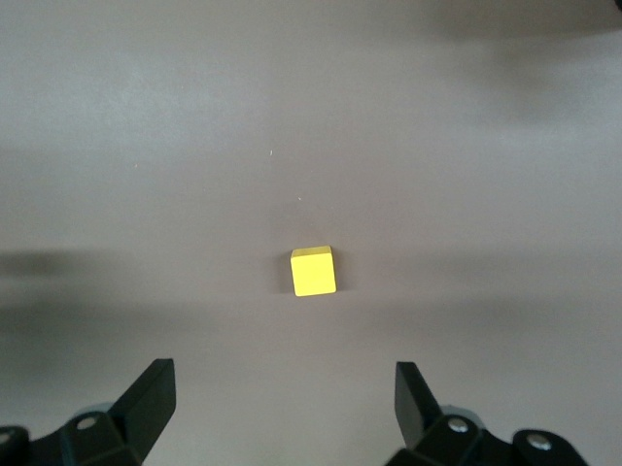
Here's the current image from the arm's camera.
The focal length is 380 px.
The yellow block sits 28 centimetres from the gripper's fingertips.
